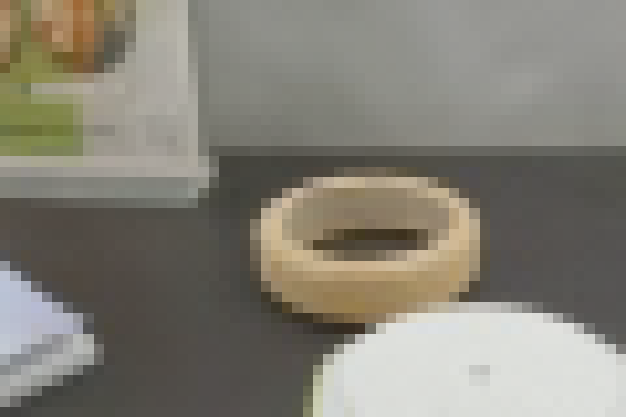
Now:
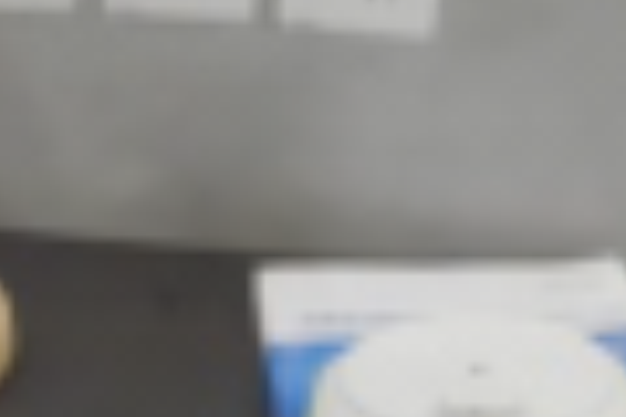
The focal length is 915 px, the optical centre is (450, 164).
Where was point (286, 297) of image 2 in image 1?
out of view
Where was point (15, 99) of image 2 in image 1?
[397, 11]
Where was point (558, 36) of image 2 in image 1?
out of view
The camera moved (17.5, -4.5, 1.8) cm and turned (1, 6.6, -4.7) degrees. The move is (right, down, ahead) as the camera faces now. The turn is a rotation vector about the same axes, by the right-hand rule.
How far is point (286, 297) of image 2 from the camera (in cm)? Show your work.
In image 1: out of view, so can't triangulate
Depth by eye ≈ 46.7 cm
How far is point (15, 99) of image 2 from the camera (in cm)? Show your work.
In image 1: (397, 11)
Lens distortion: too large to triangulate
Depth by eye ≈ 50.1 cm
